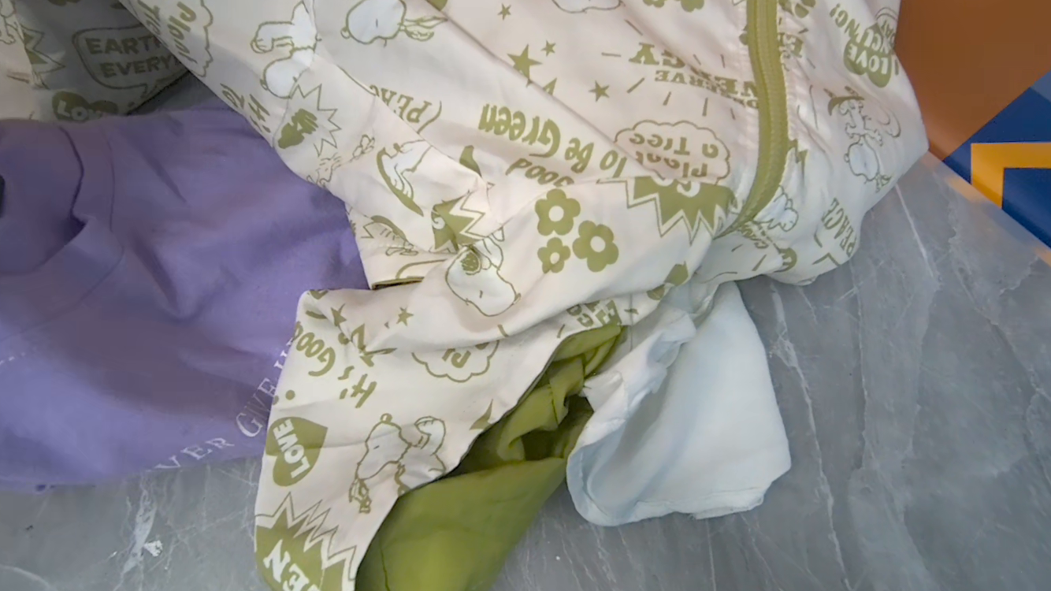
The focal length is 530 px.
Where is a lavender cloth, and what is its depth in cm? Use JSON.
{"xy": [59, 344], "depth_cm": 20.7}
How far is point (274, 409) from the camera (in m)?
0.23
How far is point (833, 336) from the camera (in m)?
0.33
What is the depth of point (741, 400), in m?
0.28
